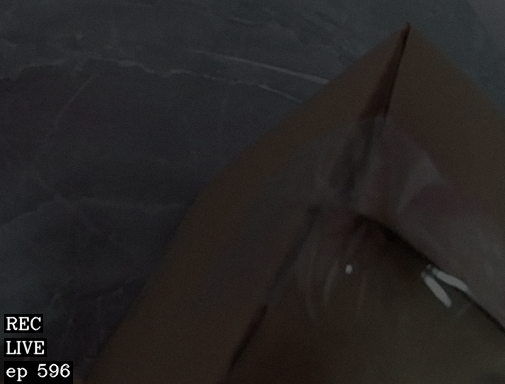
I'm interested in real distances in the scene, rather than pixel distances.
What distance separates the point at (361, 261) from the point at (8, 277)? Close to 0.184 m.
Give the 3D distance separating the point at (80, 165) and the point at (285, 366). I get 0.194 m.
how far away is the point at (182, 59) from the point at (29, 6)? I get 0.100 m.
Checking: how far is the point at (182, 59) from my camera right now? About 0.309 m.
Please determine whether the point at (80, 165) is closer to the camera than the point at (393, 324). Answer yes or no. No
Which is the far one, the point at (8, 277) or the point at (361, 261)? The point at (8, 277) is further.
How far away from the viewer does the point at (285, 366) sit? Looks like 0.099 m.
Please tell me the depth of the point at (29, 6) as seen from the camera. 0.275 m from the camera.
